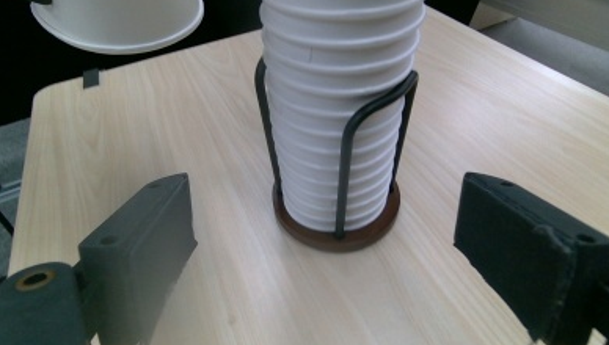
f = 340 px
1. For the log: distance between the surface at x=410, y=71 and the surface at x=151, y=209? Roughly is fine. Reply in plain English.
The distance of the surface at x=410, y=71 from the surface at x=151, y=209 is about 6 inches.
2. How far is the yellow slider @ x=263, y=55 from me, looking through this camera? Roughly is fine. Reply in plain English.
I can't spot any yellow slider.
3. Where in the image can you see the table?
x=156, y=140
